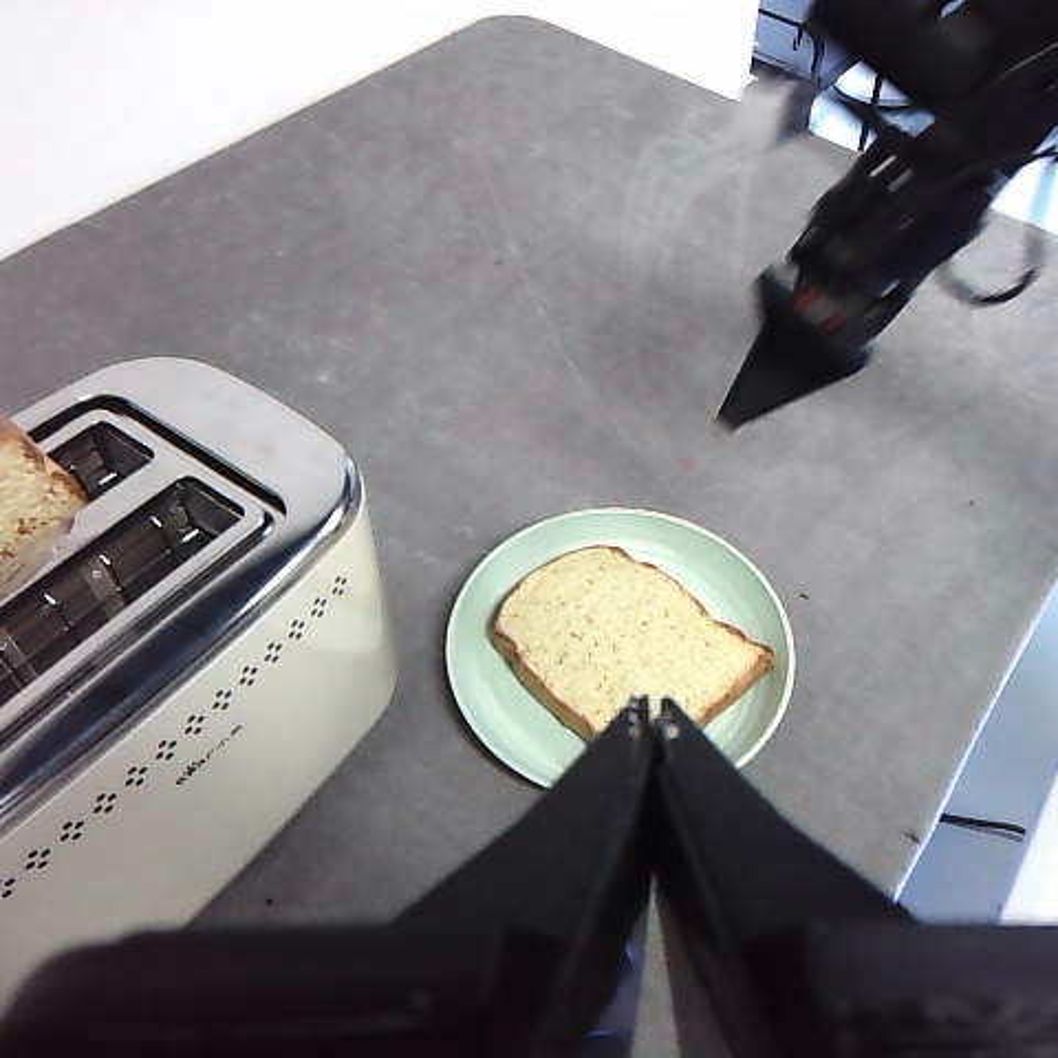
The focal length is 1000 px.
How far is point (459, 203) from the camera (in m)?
0.886
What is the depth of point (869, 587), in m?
0.649
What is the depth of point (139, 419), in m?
0.440
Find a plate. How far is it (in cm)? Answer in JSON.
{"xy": [510, 721], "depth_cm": 55.5}
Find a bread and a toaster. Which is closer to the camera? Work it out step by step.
Bread: at (598, 629), depth ~ 59.3 cm
Toaster: at (137, 717), depth ~ 35.7 cm
Comparison: 35.7 < 59.3
Answer: toaster
